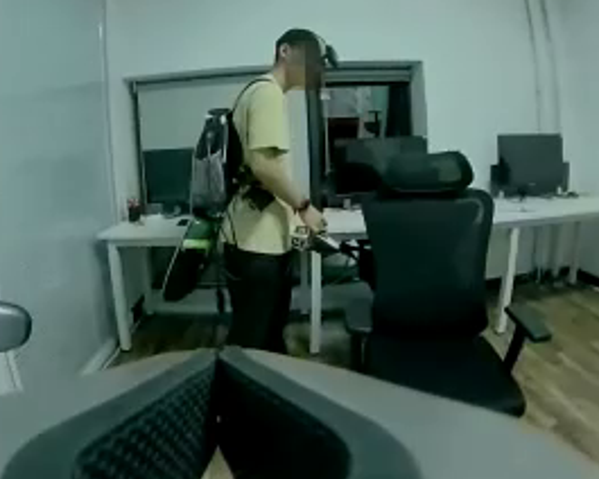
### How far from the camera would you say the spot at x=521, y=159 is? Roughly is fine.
about 2.4 m

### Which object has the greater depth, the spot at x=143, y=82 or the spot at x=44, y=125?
the spot at x=143, y=82

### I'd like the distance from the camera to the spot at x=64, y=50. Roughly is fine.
about 1.3 m

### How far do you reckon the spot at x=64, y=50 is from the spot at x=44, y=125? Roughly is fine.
about 0.5 m

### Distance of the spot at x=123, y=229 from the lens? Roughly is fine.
about 1.9 m

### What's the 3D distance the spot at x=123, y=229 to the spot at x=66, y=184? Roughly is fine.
about 0.5 m

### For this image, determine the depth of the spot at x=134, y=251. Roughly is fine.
about 2.3 m

